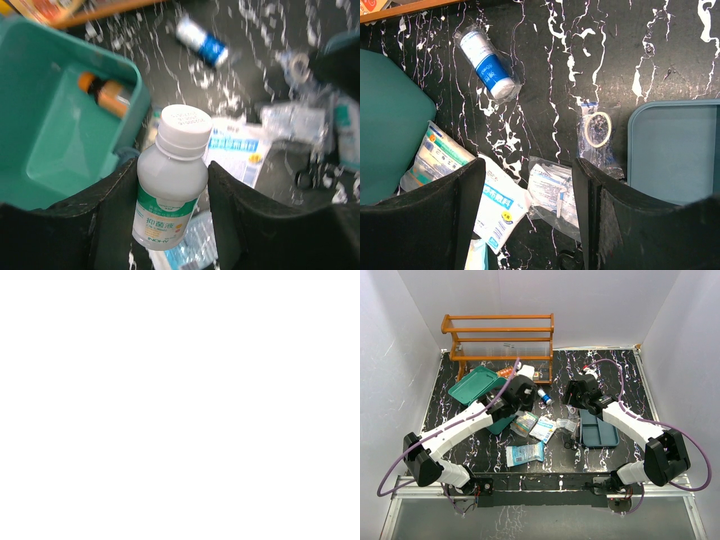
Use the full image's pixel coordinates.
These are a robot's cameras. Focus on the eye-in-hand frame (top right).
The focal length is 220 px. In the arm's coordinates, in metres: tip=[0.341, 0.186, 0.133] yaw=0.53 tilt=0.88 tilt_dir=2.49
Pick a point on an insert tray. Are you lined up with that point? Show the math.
Insert tray: pixel (672, 152)
Spot straight below the gripper: (572, 143)
Gap right in the image: about 0.102 m
Gap up in the image: about -0.004 m
Image right, in the arm's axes = (cos(yaw), sin(yaw)) = (cos(0.53), sin(0.53)) = (0.863, 0.506)
Image up, in the arm's axes = (-sin(yaw), cos(yaw)) = (-0.506, 0.863)
Move = gap right * image right + gap up * image up = 0.102 * (0.863, 0.506) + (-0.004) * (-0.506, 0.863) = (0.090, 0.048) m
New position = tip + move = (0.341, 0.186) + (0.090, 0.048) = (0.431, 0.234) m
Length of the move = sqrt(0.090^2 + 0.048^2) = 0.102 m
Lined up (within 0.02 m)? 0.102 >= 0.02, so no
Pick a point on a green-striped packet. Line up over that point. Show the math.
Green-striped packet: pixel (436, 157)
Spot straight below the gripper: (572, 143)
Gap right in the image: about -0.185 m
Gap up in the image: about -0.027 m
Image right, in the arm's axes = (cos(yaw), sin(yaw)) = (cos(0.53), sin(0.53)) = (0.863, 0.506)
Image up, in the arm's axes = (-sin(yaw), cos(yaw)) = (-0.506, 0.863)
Move = gap right * image right + gap up * image up = -0.185 * (0.863, 0.506) + (-0.027) * (-0.506, 0.863) = (-0.146, -0.117) m
New position = tip + move = (0.341, 0.186) + (-0.146, -0.117) = (0.195, 0.069) m
Length of the move = sqrt((-0.146)^2 + (-0.117)^2) = 0.187 m
Lined up before moving (within 0.02 m)? 0.187 >= 0.02, so no
